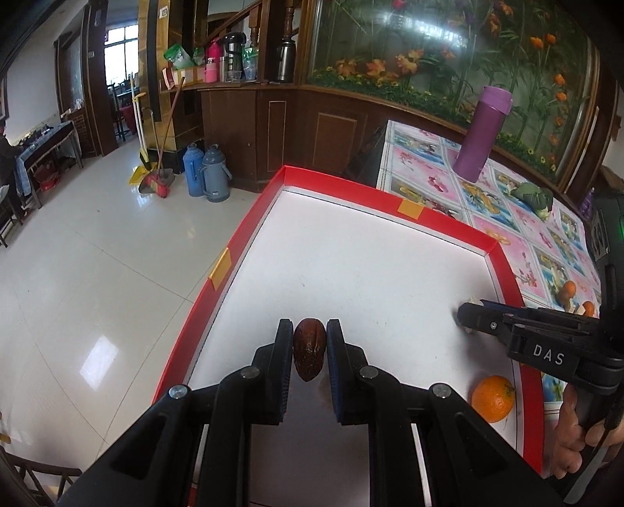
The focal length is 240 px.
Between the red-rimmed tray located at (x=242, y=230) and the surface at (x=212, y=292), what's closest to the camera? Tell me briefly. Answer: The surface at (x=212, y=292) is nearer.
Between the surface at (x=268, y=228) and the surface at (x=169, y=79), what's closest to the camera? Tell me briefly. Answer: The surface at (x=268, y=228) is nearer.
Between the surface at (x=434, y=265) and the surface at (x=131, y=244), what's closest to the camera? Tell me briefly. Answer: The surface at (x=434, y=265) is nearer.
Between the surface at (x=347, y=406) and the surface at (x=164, y=183), what's closest to the camera? Tell me briefly. Answer: The surface at (x=347, y=406) is nearer.
